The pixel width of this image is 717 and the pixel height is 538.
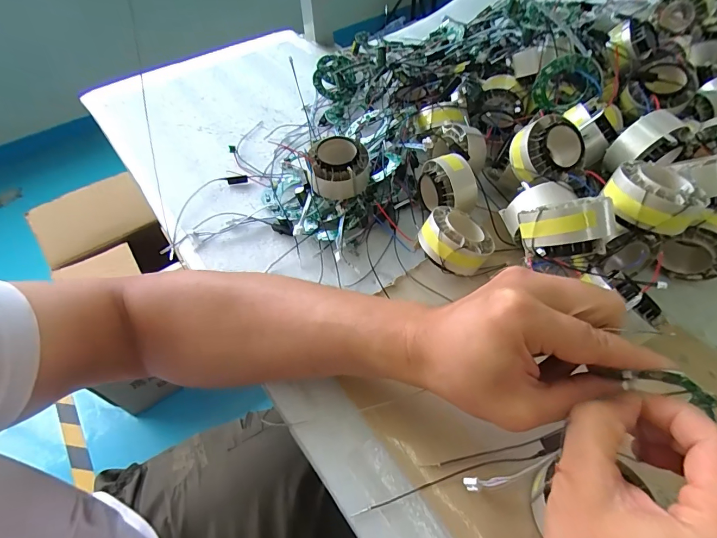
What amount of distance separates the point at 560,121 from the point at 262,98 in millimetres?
429

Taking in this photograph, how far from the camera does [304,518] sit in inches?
15.16

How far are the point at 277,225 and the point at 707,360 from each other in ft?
1.342

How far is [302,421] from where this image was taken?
0.307 metres

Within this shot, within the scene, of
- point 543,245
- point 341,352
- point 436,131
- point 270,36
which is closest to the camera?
point 341,352

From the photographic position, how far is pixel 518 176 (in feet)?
1.269

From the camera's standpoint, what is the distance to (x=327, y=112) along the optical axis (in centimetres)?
54.8

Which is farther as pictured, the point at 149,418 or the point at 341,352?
the point at 149,418

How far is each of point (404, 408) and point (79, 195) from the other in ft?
4.048

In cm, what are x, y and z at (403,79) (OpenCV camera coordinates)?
(6.2, -26.0, 53.1)

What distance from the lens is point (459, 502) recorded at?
26.6 centimetres

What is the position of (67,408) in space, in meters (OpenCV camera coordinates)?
(-0.829, 0.399, 1.106)

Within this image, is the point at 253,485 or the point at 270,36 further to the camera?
the point at 270,36

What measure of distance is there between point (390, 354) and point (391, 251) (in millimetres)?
175

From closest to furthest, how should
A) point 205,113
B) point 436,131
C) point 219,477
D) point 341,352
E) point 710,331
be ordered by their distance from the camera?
1. point 341,352
2. point 710,331
3. point 219,477
4. point 436,131
5. point 205,113

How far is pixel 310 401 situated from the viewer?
0.316 meters

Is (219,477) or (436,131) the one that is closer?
(219,477)

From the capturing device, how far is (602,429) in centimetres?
19.2

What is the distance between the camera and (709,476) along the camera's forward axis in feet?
0.546

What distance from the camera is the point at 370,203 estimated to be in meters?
0.419

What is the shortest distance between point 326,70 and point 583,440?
0.564m

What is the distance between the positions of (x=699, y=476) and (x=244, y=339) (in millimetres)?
262

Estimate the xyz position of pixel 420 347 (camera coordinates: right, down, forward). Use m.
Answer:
(0.038, 0.048, 0.239)
